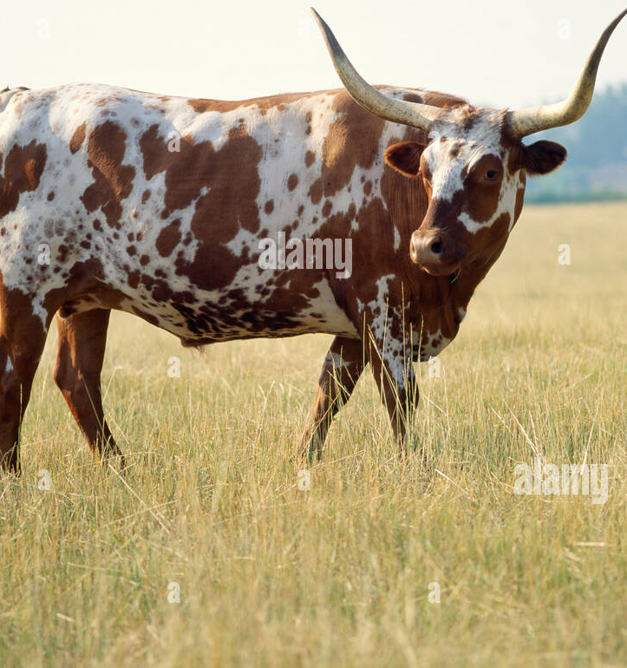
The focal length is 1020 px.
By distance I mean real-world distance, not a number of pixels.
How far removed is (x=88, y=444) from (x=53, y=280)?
101cm

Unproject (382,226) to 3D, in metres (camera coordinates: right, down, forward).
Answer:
(0.36, -0.56, 5.32)

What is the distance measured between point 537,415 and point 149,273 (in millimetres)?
2369

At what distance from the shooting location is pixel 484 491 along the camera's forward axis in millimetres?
4800

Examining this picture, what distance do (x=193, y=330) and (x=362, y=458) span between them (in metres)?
1.27

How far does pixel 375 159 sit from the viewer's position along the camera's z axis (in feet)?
17.6

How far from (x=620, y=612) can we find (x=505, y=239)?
7.57 feet

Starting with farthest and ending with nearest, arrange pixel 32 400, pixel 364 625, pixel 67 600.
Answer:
pixel 32 400 > pixel 67 600 > pixel 364 625

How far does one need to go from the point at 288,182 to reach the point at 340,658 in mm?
2914

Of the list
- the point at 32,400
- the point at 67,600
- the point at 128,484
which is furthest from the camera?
the point at 32,400

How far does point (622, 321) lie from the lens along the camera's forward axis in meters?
9.75

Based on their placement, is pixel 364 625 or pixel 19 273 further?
pixel 19 273

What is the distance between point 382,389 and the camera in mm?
5428

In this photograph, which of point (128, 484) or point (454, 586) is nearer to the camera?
point (454, 586)

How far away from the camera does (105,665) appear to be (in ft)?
11.1

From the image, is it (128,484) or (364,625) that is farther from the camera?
(128,484)

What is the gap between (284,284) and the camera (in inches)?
215

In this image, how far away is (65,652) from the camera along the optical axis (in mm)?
3579

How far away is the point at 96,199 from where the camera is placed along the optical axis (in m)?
5.73

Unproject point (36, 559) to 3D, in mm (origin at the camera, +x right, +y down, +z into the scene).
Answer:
(-1145, 929, 4256)

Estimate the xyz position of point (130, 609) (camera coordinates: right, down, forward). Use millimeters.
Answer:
(-679, 1019, 3823)

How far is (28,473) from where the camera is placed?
5.65 metres

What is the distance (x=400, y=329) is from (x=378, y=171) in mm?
839
